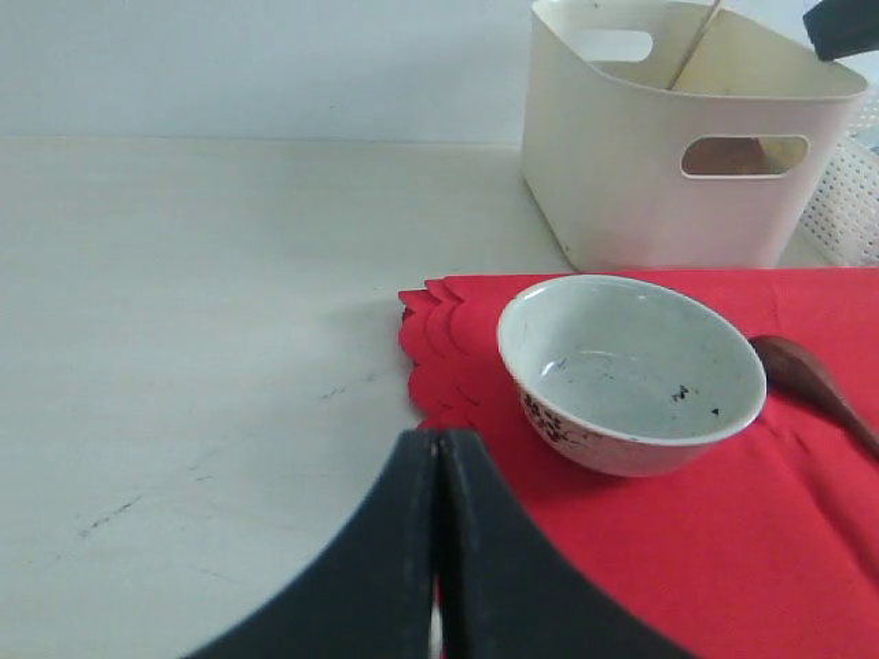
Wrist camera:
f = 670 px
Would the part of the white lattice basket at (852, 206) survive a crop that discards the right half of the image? no
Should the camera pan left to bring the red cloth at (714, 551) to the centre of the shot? no
